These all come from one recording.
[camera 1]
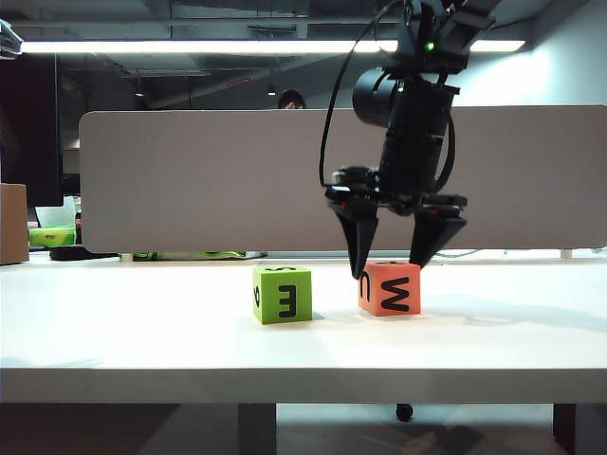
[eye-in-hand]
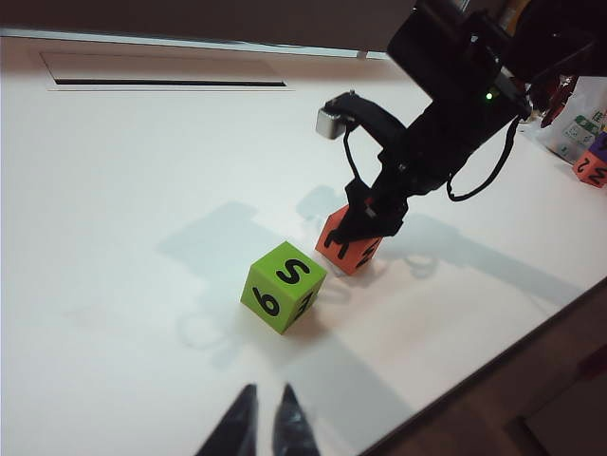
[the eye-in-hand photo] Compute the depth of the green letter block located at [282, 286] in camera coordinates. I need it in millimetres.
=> approximately 350 millimeters
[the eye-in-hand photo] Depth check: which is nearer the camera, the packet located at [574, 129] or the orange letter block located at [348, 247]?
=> the orange letter block
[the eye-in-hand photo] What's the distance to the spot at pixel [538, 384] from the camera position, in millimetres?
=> approximately 1341 millimeters
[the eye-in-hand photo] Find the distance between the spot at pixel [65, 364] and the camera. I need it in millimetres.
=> approximately 306 millimeters
